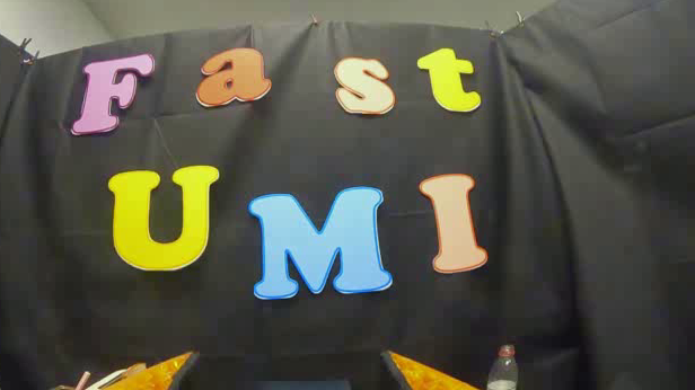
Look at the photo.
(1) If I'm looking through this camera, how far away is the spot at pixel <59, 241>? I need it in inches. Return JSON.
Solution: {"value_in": 32.7}
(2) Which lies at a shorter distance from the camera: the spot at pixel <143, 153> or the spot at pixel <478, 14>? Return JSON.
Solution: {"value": "spot at pixel <143, 153>"}
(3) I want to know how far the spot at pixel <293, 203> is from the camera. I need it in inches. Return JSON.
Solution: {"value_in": 38.9}
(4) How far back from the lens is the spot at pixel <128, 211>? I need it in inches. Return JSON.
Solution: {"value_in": 35.9}
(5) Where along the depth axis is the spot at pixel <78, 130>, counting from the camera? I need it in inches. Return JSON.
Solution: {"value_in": 38.2}
